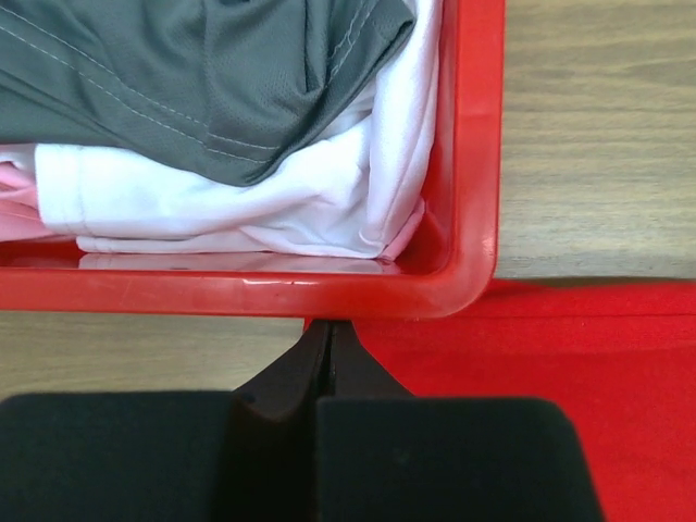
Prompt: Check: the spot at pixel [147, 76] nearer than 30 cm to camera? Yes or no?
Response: Yes

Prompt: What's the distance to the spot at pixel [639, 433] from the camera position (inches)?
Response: About 7.7 in

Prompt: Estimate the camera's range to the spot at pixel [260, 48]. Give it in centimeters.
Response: About 13.8 cm

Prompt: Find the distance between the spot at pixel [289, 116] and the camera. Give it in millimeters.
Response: About 144 mm

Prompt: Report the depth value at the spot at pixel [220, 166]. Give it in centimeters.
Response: About 15.7 cm

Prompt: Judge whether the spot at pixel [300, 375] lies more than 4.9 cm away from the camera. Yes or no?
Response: Yes

